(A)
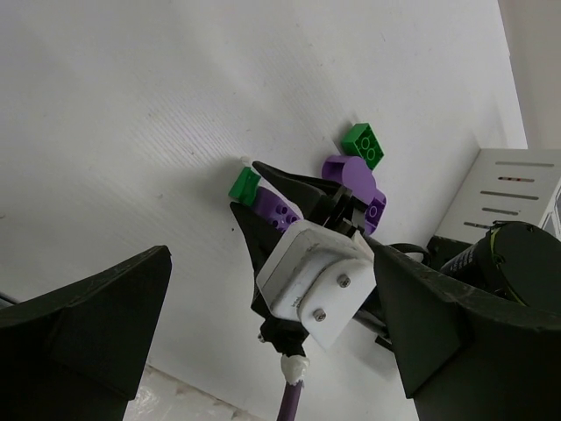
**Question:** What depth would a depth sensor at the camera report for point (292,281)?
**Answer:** 14.1 cm

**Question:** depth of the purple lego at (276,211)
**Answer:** 32.3 cm

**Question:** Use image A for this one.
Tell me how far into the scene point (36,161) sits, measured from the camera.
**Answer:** 22.1 cm

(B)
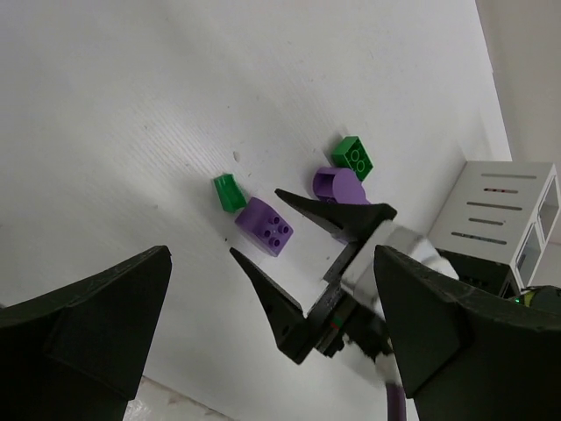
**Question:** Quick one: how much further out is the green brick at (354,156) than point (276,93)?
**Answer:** 5.7 cm

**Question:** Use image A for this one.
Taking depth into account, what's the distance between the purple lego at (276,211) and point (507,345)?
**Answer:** 26.7 cm

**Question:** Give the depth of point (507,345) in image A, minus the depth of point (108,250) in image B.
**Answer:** -20.2 cm

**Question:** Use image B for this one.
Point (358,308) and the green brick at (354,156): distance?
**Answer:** 22.5 cm

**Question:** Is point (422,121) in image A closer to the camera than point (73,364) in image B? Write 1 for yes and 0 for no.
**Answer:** 0

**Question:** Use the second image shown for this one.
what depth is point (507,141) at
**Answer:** 71.1 cm

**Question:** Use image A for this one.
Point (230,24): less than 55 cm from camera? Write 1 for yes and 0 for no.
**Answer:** 1

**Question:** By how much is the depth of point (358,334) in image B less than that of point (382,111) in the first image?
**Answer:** 19.3 cm

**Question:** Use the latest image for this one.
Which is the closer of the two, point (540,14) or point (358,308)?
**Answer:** point (358,308)

